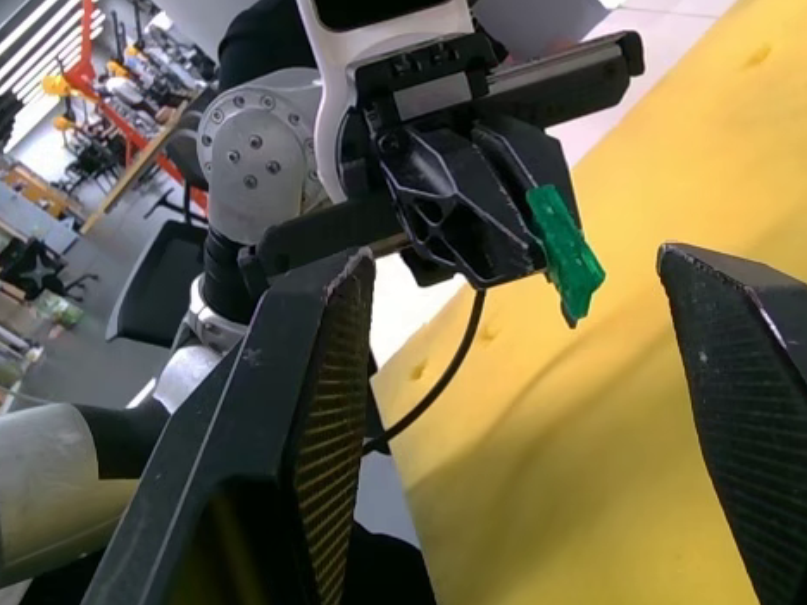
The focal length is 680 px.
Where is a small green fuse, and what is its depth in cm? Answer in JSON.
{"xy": [564, 252], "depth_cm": 10.8}
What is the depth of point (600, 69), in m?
0.187
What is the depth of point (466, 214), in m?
0.139
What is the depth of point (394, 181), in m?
0.163
